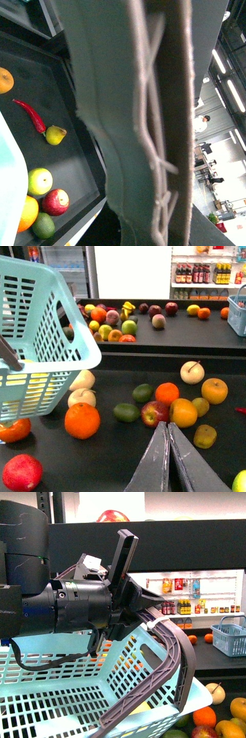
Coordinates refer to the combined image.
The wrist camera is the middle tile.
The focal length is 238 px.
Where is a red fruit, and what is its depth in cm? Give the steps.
Pixel: (22, 473)
Edges: (5, 465), (39, 482)
Size in the image = sqrt((39 - 5)**2 + (482 - 465)**2) = 38 px
Physical size ~ 8.1 cm
Distance = focal length * physical size / size in the image = 238 * 8.1 / 38 = 50.7 cm
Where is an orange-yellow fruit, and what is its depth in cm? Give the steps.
Pixel: (182, 412)
Edges: (183, 398), (183, 428)
Size in the image = 428 - 398 = 30 px
Physical size ~ 8.8 cm
Distance = focal length * physical size / size in the image = 238 * 8.8 / 30 = 69.8 cm
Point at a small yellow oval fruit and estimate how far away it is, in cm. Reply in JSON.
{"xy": [200, 406], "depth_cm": 73.9}
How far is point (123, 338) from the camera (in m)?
1.180
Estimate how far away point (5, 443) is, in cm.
65.4
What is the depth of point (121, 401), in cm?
81.9
